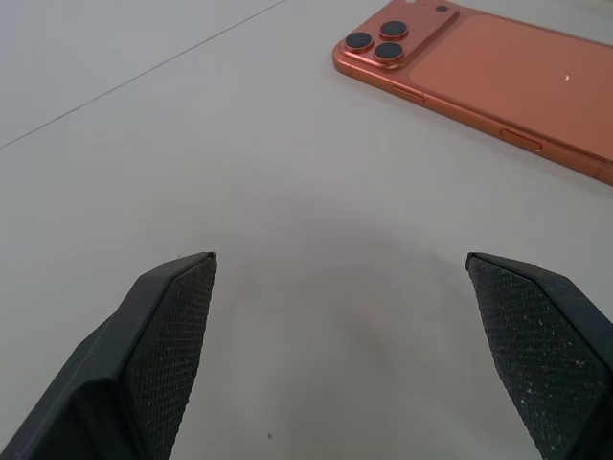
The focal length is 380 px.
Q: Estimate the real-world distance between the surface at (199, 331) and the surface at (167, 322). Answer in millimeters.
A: My estimate is 21 mm.
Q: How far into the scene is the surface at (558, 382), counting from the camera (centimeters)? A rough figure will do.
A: The depth is 6 cm.
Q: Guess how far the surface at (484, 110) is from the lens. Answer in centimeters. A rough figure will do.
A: That's 16 cm.
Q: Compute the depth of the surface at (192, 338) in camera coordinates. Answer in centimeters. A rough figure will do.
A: The camera is 8 cm from the surface at (192, 338).
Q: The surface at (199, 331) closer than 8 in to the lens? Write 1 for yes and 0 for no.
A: 1
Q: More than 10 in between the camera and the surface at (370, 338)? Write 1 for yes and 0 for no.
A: 0
